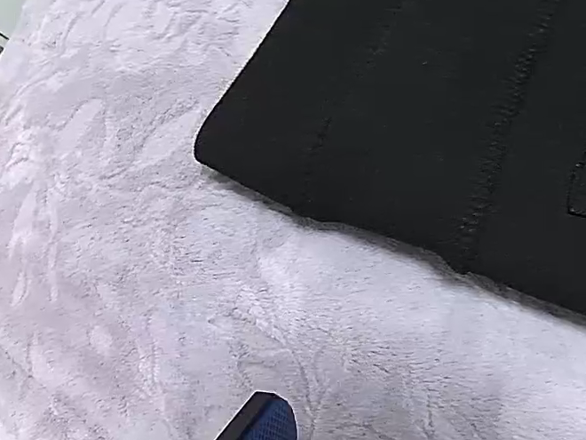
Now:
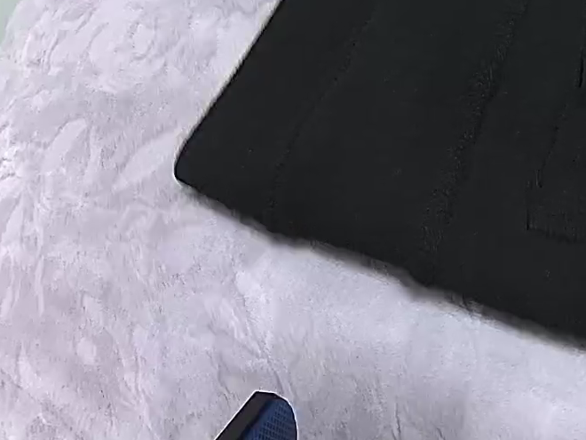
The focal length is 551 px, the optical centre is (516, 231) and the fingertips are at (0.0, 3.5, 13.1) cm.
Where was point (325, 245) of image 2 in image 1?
[354, 229]
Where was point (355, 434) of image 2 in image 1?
[384, 427]
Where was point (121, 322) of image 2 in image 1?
[137, 309]
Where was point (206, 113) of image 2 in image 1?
[227, 91]
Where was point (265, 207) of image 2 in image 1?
[293, 191]
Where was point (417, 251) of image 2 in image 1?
[452, 236]
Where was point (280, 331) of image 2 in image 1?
[305, 319]
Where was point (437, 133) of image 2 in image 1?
[475, 113]
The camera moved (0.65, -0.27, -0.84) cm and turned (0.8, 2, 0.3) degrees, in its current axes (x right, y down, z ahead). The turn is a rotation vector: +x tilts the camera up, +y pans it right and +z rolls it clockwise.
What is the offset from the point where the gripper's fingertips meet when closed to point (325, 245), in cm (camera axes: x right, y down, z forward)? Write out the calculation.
In image 1: (354, 229)
Lens distortion: small
With the camera's turn undone = (354, 229) rotated by (-0.8, -2, -0.3) degrees = (333, 238)
Shift in x = 333 - 325 = 8 px, too small to triangulate
Estimated depth ~ 17.6 cm
Right of the camera ~ -6.4 cm
Down from the camera ~ 0.5 cm
From the fingertips = (right, down, depth) - fingertips = (-6.4, 0.5, 17.6) - (0.0, 3.5, 13.1) = (-6.4, -3.0, 4.5) cm
Between the fingers? no
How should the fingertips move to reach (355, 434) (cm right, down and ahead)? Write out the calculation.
In image 1: (384, 427)
Lens distortion: too large to triangulate
Estimated depth ~ 16.5 cm
Right of the camera ~ -5.2 cm
Down from the camera ~ 6.6 cm
From the fingertips = (right, down, depth) - fingertips = (-5.2, 6.6, 16.5) - (0.0, 3.5, 13.1) = (-5.2, 3.1, 3.4) cm
Between the fingers? no
